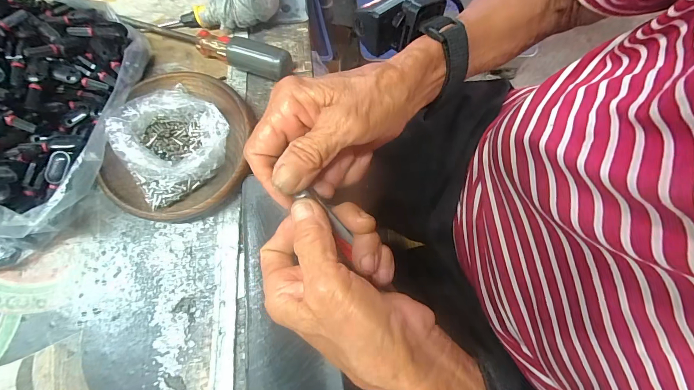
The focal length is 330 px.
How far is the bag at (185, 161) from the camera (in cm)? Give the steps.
Opposite edges: (125, 169), (219, 109)
True span: about 8.0 cm
Span in the image = sqrt((219 - 125)^2 + (169 - 109)^2) = 112 px
Depth = focal length * true span / span in the image = 330 * 8.0 / 112 = 23.6 cm
